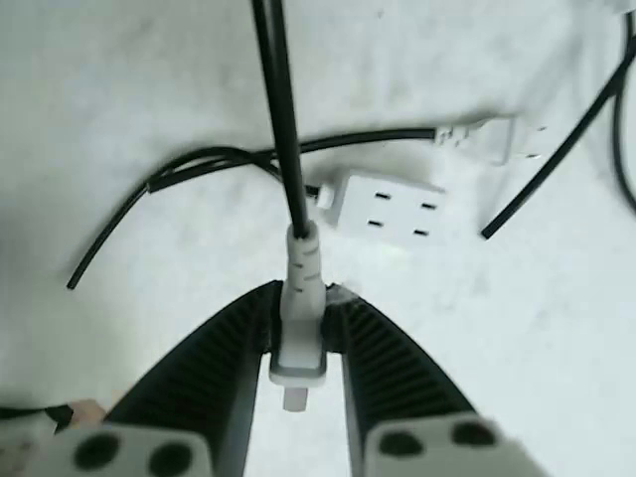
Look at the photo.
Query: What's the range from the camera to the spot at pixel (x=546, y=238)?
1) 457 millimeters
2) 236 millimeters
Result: 2
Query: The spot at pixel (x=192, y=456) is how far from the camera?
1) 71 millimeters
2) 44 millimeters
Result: 1
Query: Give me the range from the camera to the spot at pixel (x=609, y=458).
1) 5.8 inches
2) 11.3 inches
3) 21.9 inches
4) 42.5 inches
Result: 2
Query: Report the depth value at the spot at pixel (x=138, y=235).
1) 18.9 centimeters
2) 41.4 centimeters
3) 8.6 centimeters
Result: 1
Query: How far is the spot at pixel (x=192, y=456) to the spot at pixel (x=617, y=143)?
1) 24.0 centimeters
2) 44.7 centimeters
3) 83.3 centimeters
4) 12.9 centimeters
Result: 1
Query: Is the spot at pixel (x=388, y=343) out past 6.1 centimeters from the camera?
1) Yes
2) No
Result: 1
